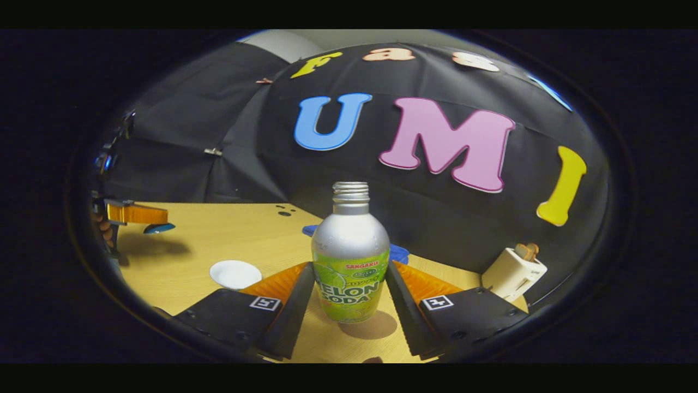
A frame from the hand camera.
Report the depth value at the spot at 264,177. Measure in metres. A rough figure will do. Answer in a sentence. From the look of it, the spot at 264,177 is 0.73 metres from the camera.
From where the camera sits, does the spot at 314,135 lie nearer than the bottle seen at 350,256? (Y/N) N
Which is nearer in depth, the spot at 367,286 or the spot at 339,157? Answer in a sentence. Of the spot at 367,286 and the spot at 339,157, the one in front from the camera's view is the spot at 367,286.
